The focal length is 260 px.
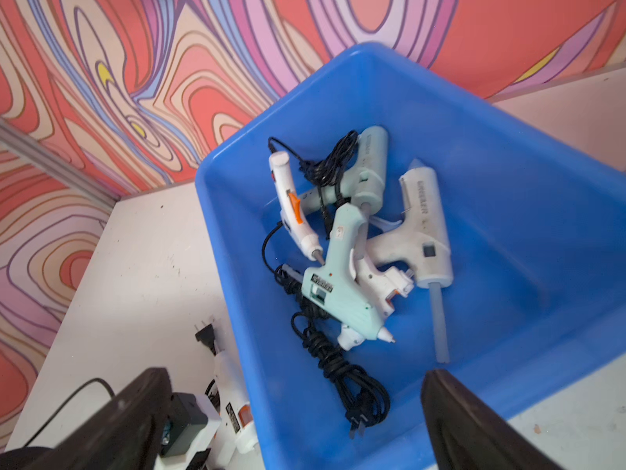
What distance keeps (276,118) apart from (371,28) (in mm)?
176

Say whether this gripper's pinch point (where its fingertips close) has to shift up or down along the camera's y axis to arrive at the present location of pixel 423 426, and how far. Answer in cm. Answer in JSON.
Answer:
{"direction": "down", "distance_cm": 6.5}

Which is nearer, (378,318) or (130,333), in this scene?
(378,318)

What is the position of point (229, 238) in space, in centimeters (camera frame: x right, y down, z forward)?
(-11.0, 0.4, 33.6)

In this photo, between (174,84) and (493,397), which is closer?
(493,397)

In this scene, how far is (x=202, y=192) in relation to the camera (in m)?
0.361

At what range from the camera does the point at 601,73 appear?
0.379m

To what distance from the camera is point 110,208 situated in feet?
2.358

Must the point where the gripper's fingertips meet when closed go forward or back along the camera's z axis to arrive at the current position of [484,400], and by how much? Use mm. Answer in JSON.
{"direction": "forward", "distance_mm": 72}

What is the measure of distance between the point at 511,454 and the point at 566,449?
25.9 cm

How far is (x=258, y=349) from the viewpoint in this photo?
0.249m

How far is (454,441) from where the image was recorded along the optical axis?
8.7cm

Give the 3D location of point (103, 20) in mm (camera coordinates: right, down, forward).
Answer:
(-311, -298, 373)

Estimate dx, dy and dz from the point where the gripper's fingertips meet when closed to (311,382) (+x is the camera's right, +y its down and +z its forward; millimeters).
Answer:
(2, 96, 186)

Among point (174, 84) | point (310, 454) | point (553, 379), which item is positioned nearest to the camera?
point (553, 379)

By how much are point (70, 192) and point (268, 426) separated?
2.502 feet

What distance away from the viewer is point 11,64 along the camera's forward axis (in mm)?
422

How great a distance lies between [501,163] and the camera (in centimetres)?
25.4

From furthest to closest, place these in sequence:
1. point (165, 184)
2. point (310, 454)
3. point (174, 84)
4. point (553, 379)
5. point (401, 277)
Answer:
point (165, 184), point (174, 84), point (401, 277), point (310, 454), point (553, 379)

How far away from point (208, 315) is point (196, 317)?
0.079 feet

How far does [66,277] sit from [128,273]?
0.229 m

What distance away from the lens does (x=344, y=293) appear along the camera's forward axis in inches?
11.28

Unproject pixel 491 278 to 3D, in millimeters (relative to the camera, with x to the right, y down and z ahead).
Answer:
(199, 45, 305)

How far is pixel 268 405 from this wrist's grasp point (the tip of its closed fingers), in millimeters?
150

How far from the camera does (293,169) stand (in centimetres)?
45.3

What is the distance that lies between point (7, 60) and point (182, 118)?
0.922 ft

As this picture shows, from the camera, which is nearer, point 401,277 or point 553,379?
point 553,379
